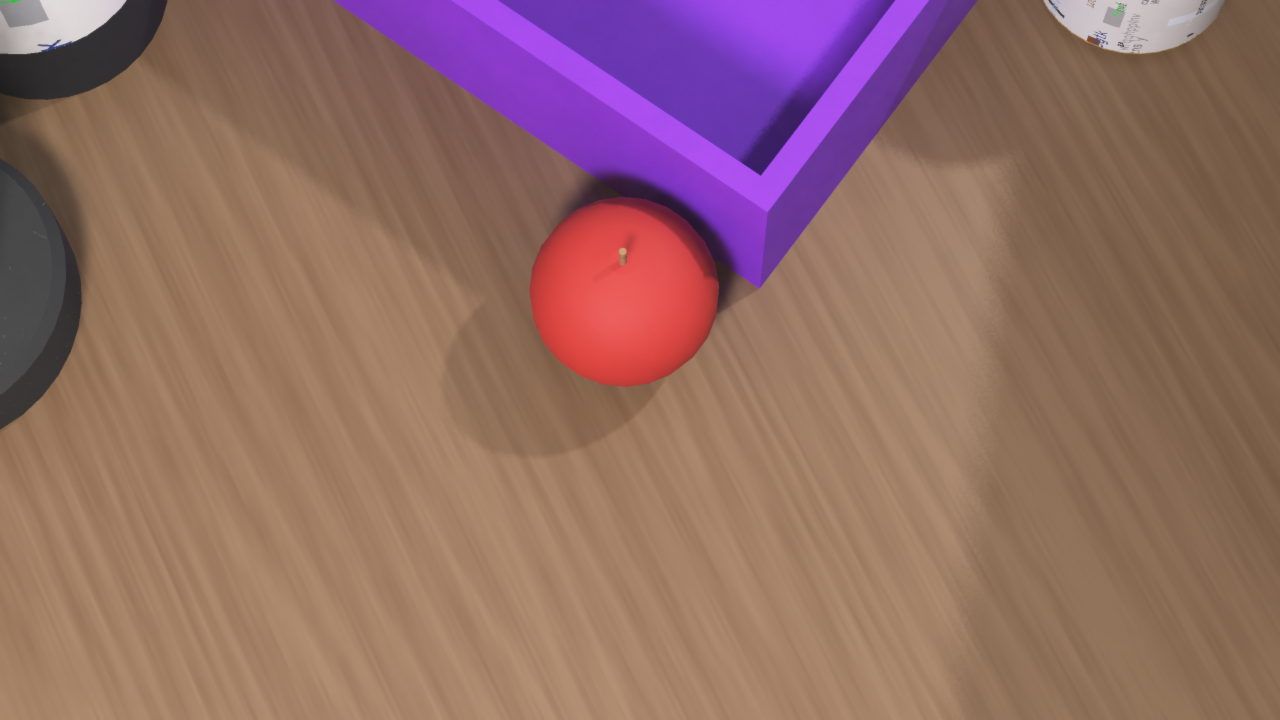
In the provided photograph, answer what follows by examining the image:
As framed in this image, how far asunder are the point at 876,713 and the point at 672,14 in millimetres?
265

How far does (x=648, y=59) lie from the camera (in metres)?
1.00

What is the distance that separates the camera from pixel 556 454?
961mm

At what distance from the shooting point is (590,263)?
921 millimetres

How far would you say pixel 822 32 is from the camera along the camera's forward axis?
1007 mm

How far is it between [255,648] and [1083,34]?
366 millimetres

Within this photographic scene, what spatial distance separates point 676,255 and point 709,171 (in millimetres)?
32

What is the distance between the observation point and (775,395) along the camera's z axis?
96.8 cm

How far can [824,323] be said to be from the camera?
97.6 centimetres

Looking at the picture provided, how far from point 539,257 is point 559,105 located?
55 millimetres

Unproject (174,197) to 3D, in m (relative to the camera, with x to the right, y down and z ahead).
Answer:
(-0.166, -0.058, 0.992)

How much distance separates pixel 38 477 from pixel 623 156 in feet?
0.76

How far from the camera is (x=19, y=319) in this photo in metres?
0.94

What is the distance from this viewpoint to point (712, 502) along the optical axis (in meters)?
0.96

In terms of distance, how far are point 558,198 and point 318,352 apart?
0.10 m

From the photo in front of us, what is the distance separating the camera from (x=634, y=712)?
36.74 inches

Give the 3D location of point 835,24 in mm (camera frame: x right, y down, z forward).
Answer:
(71, -122, 1008)

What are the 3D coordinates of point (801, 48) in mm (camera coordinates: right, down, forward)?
(58, -113, 1005)
